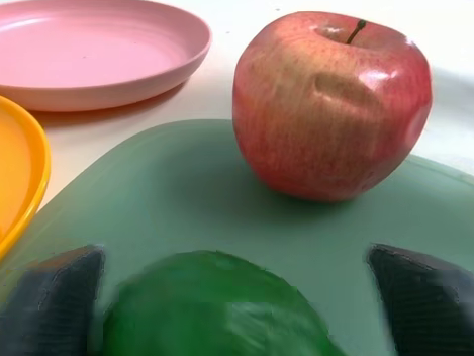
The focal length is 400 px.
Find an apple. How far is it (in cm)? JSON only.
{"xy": [334, 87], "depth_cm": 13.5}
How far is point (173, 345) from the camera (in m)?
0.070
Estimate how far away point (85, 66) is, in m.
0.289
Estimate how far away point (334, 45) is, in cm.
14.3
